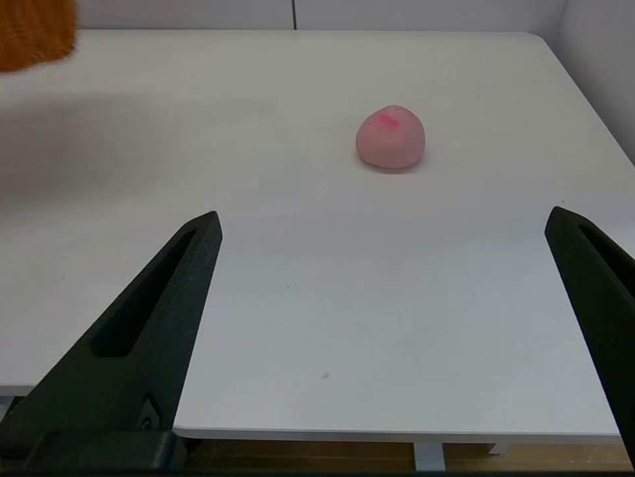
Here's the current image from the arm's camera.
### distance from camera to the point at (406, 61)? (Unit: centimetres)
54 cm

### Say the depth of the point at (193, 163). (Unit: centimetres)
41 cm

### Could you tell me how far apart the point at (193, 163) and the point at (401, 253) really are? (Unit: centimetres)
22 cm

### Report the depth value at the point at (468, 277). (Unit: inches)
12 in

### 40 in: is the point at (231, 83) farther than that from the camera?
no

